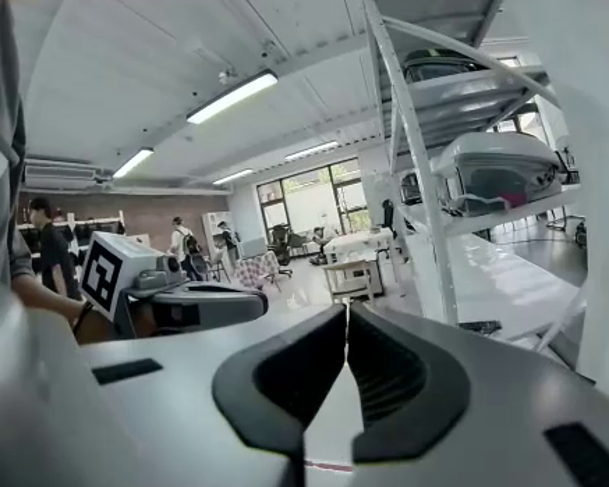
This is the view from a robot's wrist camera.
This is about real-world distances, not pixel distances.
Pixel column 415, row 125 lies at a distance from pixel column 163, row 262 of about two feet.
The camera depth at pixel column 234, row 31 is four feet.
Of pixel column 499, row 28 and pixel column 163, row 262, the one farther from the camera is pixel column 499, row 28.
The segment joining pixel column 294, row 308 and pixel column 243, row 73 has a length of ten feet.
Along the camera's viewing axis, pixel column 243, row 73 is six feet out.
Pixel column 360, row 287 has a depth from the camera of six feet.
The camera is separated from pixel column 294, row 308 by nine feet.
